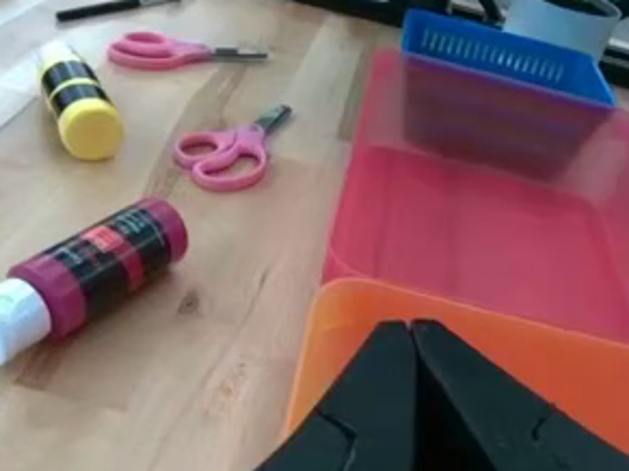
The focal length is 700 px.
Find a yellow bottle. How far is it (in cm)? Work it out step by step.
Position in the image: (76, 100)
Opposite edges: (53, 113), (101, 89)
Span in the image = sqrt((101 - 53)^2 + (113 - 89)^2) = 54 px
Physical span: about 2.9 cm
Depth = focal length * physical span / span in the image = 700 * 2.9 / 54 = 37.6 cm
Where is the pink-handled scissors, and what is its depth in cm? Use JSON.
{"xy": [206, 150], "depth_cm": 43.4}
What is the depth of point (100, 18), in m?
0.571
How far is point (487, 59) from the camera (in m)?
0.567
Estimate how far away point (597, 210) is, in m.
0.476
